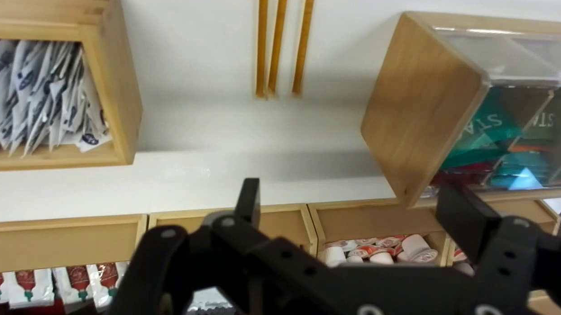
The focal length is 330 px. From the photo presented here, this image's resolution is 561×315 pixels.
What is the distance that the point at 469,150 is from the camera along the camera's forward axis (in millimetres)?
219

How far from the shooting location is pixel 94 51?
0.513 feet

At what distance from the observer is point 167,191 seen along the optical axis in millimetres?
311

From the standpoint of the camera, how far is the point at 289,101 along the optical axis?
268 millimetres

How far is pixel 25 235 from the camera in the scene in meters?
0.298

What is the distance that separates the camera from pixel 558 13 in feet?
0.849

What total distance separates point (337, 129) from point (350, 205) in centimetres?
11.2

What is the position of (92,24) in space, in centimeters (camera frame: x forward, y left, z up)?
(14.9, 8.4, 5.9)

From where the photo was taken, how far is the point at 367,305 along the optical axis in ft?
0.232

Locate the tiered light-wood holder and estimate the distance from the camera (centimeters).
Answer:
(71, 240), 30.0 centimeters

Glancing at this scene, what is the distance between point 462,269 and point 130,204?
38.7 cm

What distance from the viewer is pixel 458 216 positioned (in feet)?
0.459

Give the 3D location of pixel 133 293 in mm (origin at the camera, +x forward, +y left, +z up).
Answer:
(84, 37, -34)

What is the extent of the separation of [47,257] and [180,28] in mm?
229

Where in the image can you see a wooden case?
(418, 99)

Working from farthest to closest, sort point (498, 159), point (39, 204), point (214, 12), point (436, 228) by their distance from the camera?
1. point (436, 228)
2. point (39, 204)
3. point (498, 159)
4. point (214, 12)

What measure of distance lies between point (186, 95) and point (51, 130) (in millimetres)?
90

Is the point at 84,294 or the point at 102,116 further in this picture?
the point at 84,294

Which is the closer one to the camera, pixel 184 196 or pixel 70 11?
pixel 70 11

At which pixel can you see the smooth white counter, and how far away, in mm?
(247, 126), 277 mm
